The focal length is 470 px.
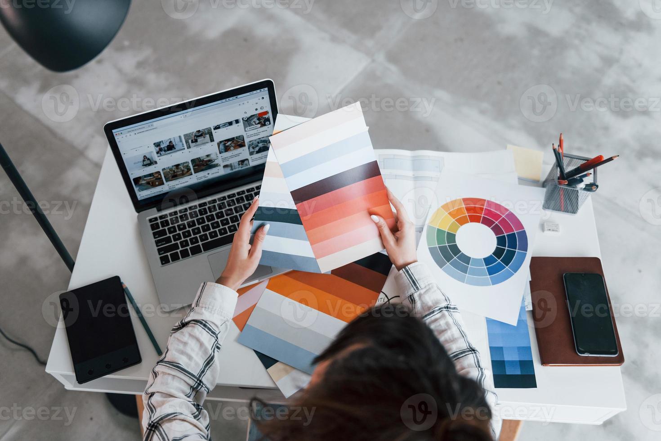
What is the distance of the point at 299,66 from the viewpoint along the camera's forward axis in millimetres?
2287

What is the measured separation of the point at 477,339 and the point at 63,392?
1.51m

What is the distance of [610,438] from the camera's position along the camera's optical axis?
5.42 ft

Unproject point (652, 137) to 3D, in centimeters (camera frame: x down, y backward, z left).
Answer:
(-38, -214, -147)

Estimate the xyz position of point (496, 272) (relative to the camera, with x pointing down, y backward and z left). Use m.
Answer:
(0.12, -1.07, -0.38)

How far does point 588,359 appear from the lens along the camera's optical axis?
970mm

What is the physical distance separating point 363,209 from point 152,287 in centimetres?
52

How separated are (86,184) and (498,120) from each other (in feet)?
6.17

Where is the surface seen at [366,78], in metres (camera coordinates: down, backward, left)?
(-0.69, -2.27, -0.17)

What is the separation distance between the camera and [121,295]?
3.42ft

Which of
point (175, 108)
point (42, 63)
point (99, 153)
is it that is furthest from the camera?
point (99, 153)

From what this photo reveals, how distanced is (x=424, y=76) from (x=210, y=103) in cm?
153

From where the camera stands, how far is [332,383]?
61 centimetres

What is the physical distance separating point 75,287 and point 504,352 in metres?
0.96

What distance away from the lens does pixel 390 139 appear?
7.02 feet

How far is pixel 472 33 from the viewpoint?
238 cm

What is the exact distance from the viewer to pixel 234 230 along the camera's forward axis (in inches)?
44.4

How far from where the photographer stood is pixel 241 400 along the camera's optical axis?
1100 mm

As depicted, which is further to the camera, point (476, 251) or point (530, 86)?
point (530, 86)

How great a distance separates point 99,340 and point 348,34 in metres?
1.91

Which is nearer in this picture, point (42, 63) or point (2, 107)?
point (42, 63)

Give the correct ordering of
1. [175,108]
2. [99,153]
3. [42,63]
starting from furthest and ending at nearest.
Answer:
[99,153] → [175,108] → [42,63]
